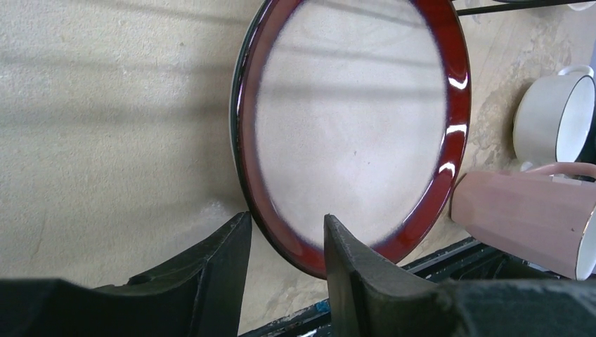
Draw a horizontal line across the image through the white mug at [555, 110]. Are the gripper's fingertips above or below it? In the image, the gripper's fingertips are below the white mug at [555, 110].
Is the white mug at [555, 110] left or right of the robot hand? Right, that's it.
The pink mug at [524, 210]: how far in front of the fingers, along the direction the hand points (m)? The pink mug at [524, 210] is 0.066 metres ahead.
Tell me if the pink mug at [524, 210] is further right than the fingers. yes
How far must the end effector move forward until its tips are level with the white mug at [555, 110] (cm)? 17.7 centimetres in the pointing direction.
